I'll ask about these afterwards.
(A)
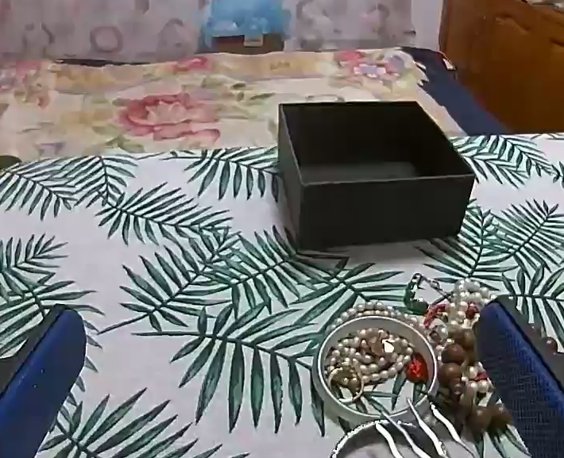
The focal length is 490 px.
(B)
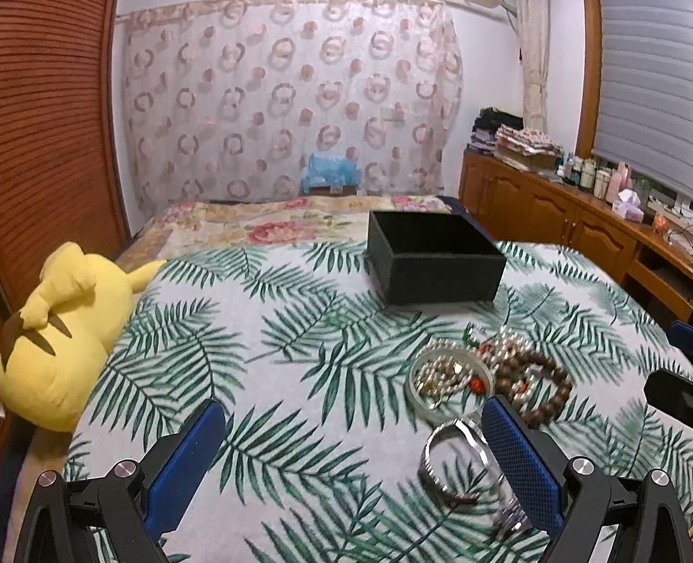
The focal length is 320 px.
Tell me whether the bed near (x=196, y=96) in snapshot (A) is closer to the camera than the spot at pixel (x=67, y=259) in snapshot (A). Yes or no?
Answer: no
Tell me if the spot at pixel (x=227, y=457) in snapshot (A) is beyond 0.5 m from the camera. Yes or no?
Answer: no
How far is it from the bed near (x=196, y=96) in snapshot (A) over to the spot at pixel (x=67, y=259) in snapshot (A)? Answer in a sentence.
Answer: It's about 1.02 m.
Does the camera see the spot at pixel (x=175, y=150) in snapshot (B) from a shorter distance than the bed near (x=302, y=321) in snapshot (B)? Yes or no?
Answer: no
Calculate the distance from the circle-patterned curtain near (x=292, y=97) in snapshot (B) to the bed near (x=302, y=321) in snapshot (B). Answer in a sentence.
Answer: The distance is about 1.99 m.
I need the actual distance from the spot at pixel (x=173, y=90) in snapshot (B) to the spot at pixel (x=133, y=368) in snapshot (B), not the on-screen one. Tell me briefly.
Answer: Around 2.14 m.
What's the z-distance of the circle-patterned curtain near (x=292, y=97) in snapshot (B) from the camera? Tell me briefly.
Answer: Approximately 1.82 m.
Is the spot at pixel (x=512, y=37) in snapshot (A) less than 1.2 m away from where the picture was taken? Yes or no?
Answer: no
